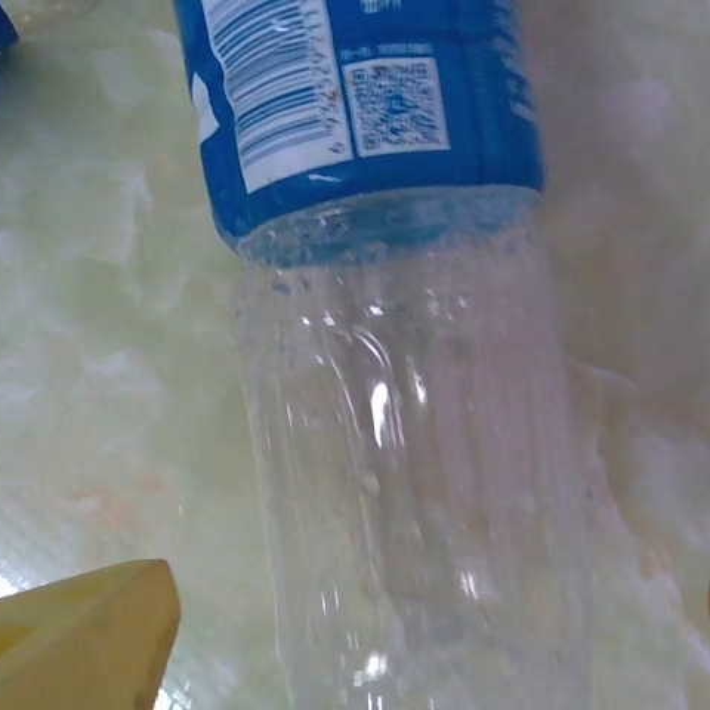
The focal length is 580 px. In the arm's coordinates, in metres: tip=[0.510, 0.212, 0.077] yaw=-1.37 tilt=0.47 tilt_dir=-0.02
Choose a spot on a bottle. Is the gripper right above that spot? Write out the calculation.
Bottle: at (366, 129)
Spot straight below the gripper: (416, 501)
Error right in the image ≈ -0.010 m
Error up in the image ≈ 0.069 m
Image right, in the arm's axes = (cos(yaw), sin(yaw)) = (cos(-1.37), sin(-1.37)) = (0.199, -0.980)
Image up, in the arm's axes = (-sin(yaw), cos(yaw)) = (0.980, 0.199)
Move = error right · image right + error up · image up = -0.010 · (0.199, -0.980) + 0.069 · (0.980, 0.199) = (0.066, 0.024) m
Goal = tip + move = (0.510, 0.212) + (0.066, 0.024) = (0.576, 0.236) m
Distance to move = √(0.066² + 0.024²) = 0.070 m
Lined up (within 0.02 m)? 0.070 ≥ 0.02, so no
